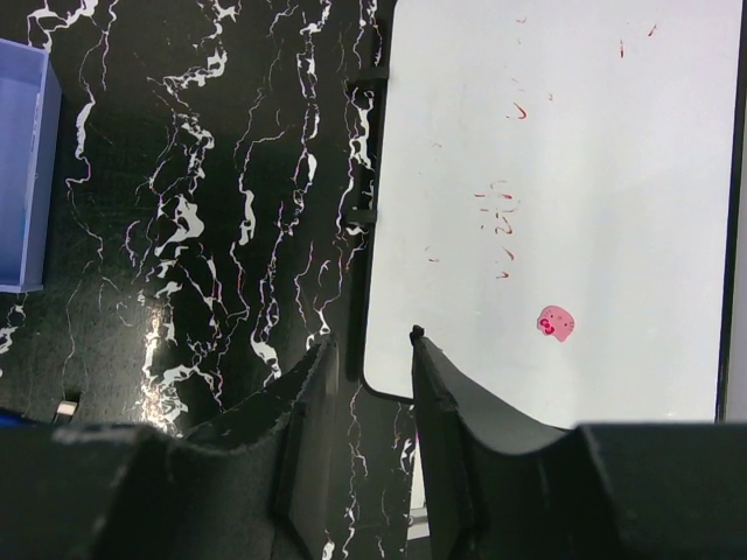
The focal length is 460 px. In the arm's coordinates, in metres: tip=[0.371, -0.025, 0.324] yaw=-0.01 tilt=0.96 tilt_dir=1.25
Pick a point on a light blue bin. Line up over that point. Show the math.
Light blue bin: at (29, 86)
Where the gripper would land: (244, 314)
Offset right in the image ≈ -0.169 m
Offset up in the image ≈ 0.186 m
Image right, in the arm's axes = (cos(yaw), sin(yaw)) = (cos(-0.01), sin(-0.01)) = (1.000, -0.010)
Image up, in the arm's axes = (-sin(yaw), cos(yaw)) = (0.010, 1.000)
Move = offset right × image right + offset up × image up = -0.169 × (1.000, -0.010) + 0.186 × (0.010, 1.000) = (-0.167, 0.188) m
New position = tip + move = (0.371, -0.025) + (-0.167, 0.188) = (0.204, 0.163) m
Distance to move = √((-0.167)² + 0.188²) = 0.251 m
Lined up before moving (within 0.02 m)? 0.251 ≥ 0.02, so no
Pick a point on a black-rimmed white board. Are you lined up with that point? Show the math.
Black-rimmed white board: at (551, 242)
Where the gripper would land: (244, 314)
Offset right in the image ≈ 0.225 m
Offset up in the image ≈ 0.059 m
Image right, in the arm's axes = (cos(yaw), sin(yaw)) = (cos(-0.01), sin(-0.01)) = (1.000, -0.010)
Image up, in the arm's axes = (-sin(yaw), cos(yaw)) = (0.010, 1.000)
Move = offset right × image right + offset up × image up = 0.225 × (1.000, -0.010) + 0.059 × (0.010, 1.000) = (0.226, 0.057) m
New position = tip + move = (0.371, -0.025) + (0.226, 0.057) = (0.597, 0.032) m
Distance to move = √(0.226² + 0.057²) = 0.233 m
Lined up (within 0.02 m)? 0.233 ≥ 0.02, so no
